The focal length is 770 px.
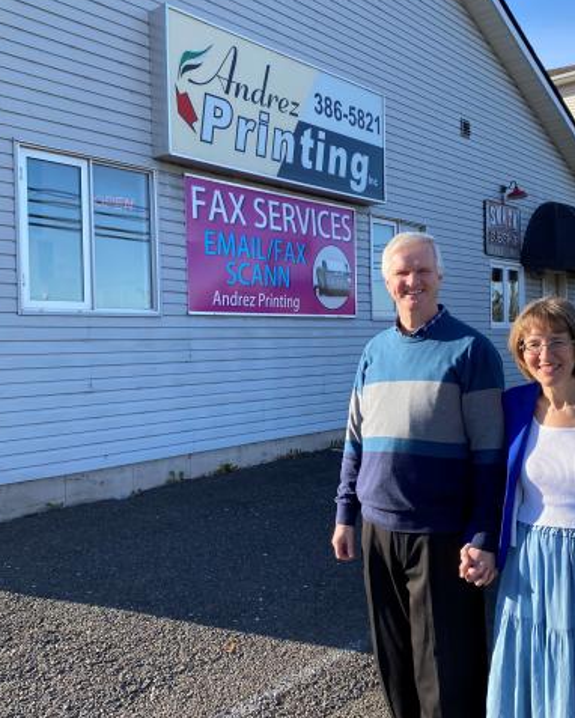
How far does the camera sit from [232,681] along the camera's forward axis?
352cm

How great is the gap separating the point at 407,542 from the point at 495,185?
1173 cm

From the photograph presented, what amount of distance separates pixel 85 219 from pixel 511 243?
8955mm

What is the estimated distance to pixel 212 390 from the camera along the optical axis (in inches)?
317

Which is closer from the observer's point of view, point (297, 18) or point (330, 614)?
point (330, 614)

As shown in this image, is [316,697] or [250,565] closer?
[316,697]

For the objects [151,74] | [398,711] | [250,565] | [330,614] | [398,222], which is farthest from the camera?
[398,222]

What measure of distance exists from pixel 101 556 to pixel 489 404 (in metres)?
3.69

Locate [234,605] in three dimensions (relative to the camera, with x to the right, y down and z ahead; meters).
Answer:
(-0.31, 1.42, 4.43)

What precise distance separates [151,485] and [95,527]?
1.36 meters

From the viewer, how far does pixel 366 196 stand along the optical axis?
983 centimetres

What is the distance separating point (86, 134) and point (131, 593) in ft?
13.5

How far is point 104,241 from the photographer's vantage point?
7.04m

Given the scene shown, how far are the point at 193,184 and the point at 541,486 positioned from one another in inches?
241

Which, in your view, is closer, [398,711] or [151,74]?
[398,711]

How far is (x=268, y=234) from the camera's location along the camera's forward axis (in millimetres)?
8578

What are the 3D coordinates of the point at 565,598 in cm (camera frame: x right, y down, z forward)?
(81, 70, 222)

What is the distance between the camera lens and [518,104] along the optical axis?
14.0m

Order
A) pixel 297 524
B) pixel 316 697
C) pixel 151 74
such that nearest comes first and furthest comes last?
pixel 316 697, pixel 297 524, pixel 151 74

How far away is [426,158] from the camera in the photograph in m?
11.4

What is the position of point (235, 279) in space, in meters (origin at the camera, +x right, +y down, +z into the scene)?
(-0.55, -0.85, 8.22)

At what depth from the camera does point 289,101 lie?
875 centimetres

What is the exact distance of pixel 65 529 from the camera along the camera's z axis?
5986 mm
